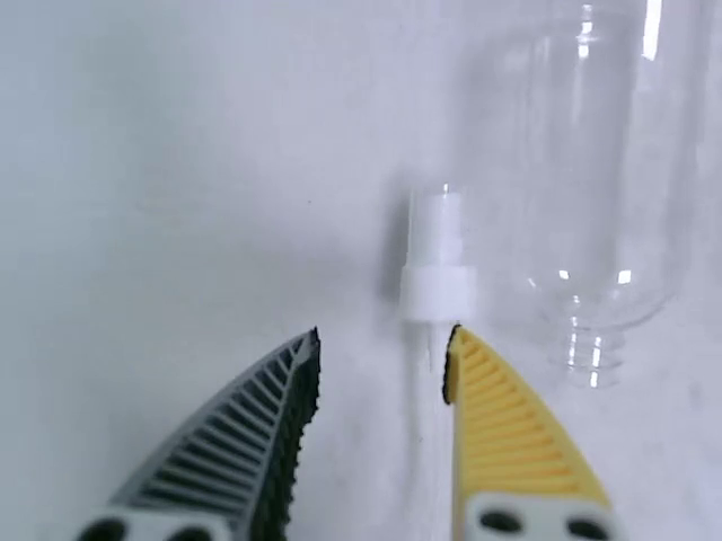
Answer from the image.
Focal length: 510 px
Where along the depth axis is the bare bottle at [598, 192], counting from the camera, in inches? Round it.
Roughly 6 in from the viewpoint.

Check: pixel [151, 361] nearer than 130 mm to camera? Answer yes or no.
no

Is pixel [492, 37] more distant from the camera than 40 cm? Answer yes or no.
no

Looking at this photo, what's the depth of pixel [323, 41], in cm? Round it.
18 cm.

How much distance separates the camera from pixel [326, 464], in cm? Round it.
Close to 18 cm.

